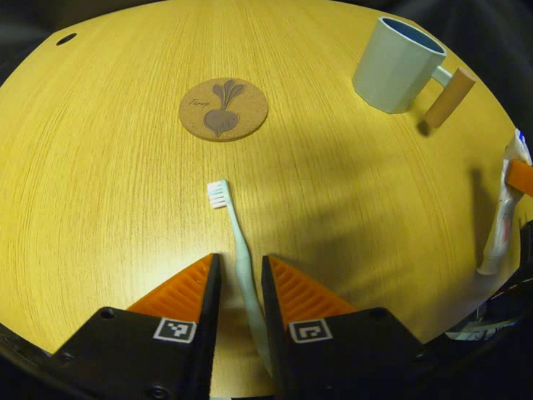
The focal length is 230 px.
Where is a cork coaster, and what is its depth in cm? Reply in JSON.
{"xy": [223, 105], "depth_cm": 21.3}
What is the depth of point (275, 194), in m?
0.171
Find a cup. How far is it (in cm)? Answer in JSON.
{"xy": [404, 56], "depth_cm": 14.1}
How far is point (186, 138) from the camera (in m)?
0.197
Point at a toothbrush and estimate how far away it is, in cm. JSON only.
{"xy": [217, 189], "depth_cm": 16.6}
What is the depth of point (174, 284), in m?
0.102
